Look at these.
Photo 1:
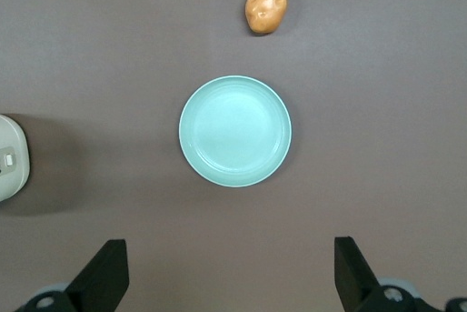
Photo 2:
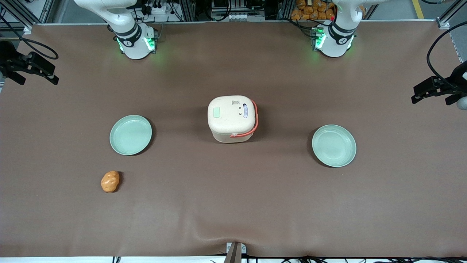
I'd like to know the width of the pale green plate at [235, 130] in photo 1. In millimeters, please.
approximately 198 millimeters
